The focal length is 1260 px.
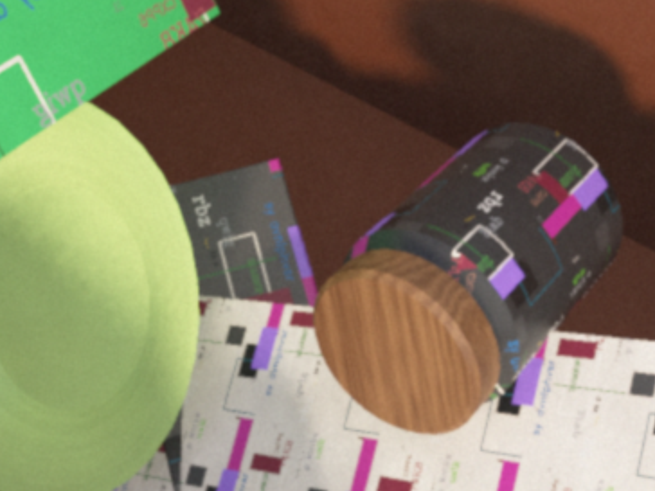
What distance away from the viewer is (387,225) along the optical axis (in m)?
0.369

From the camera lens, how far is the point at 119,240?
17.85 inches

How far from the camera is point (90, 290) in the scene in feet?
1.513

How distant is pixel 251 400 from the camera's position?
1.416 feet

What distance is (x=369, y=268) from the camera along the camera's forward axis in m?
0.352

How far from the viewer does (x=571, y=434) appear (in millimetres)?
363

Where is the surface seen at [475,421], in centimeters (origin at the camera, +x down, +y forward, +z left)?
(5.4, 38.2, -4.5)

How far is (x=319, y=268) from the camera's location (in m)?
0.553

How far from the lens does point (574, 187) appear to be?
38.7cm

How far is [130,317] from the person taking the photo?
452 mm
